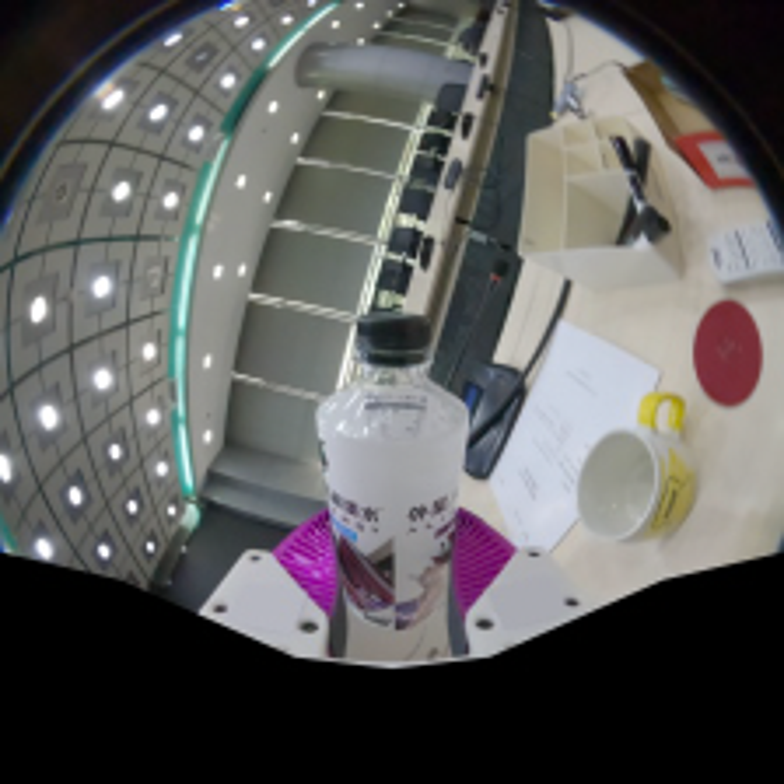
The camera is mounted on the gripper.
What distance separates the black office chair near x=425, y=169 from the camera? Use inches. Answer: around 164.1 in
